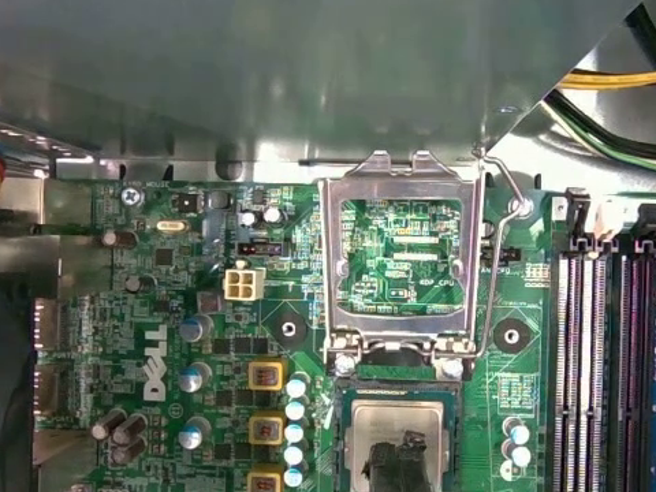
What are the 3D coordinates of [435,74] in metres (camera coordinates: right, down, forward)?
(0.019, -0.030, 0.093)

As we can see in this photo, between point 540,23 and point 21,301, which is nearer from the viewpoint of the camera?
point 540,23

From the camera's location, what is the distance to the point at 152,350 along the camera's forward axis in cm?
19.1

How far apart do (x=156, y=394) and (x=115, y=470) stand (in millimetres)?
31

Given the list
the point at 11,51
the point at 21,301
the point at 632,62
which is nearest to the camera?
the point at 11,51

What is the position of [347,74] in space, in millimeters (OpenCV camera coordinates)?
(4, -30, 95)

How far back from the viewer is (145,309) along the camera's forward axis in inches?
7.53

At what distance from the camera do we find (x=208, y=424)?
18.8 centimetres

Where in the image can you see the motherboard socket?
[338, 446]

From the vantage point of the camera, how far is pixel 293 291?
0.185m

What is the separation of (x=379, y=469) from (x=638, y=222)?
107 millimetres

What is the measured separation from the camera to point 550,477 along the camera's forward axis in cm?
17.4

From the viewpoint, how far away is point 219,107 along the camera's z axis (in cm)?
12.2

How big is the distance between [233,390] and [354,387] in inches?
1.66

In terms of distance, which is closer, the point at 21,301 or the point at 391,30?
the point at 391,30

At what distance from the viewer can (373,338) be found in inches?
6.93

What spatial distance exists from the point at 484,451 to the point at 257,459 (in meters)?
0.077

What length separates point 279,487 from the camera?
0.583 feet

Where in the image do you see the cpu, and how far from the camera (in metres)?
[380,427], 0.176 metres
